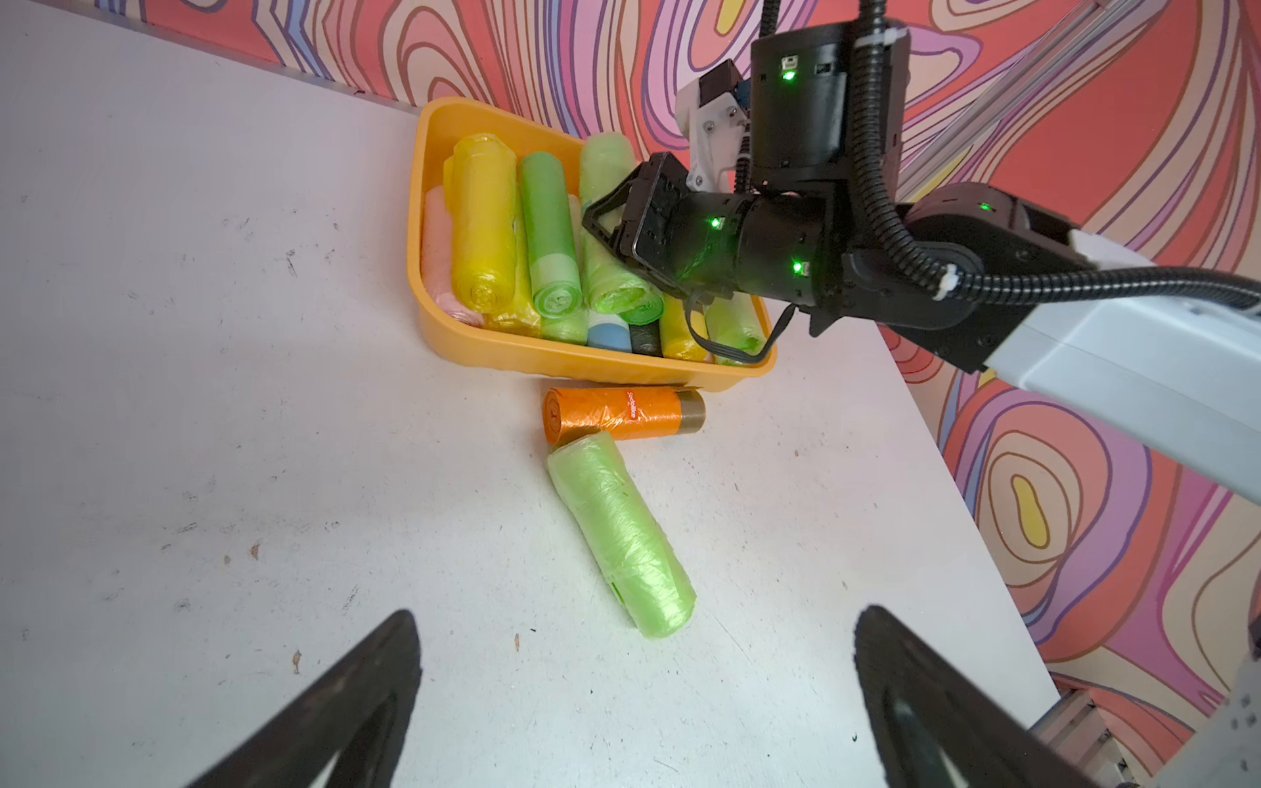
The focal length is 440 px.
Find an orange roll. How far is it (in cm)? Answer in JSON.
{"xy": [615, 412], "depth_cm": 36.7}
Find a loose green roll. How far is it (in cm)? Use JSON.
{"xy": [621, 539], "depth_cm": 31.6}
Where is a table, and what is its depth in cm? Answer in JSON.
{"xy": [204, 342], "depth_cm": 28.7}
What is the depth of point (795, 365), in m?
0.59
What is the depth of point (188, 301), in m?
0.29
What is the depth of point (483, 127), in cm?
41.9
